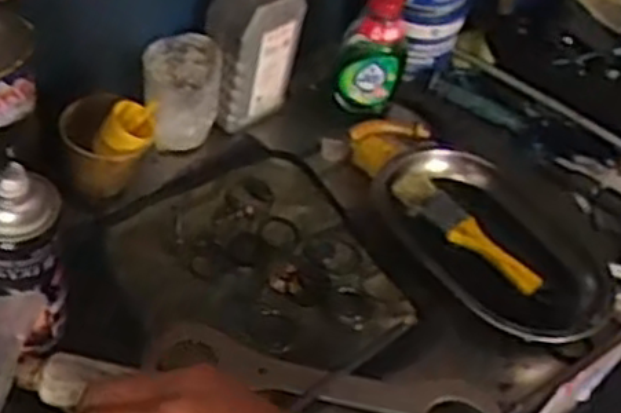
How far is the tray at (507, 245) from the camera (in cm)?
81.8
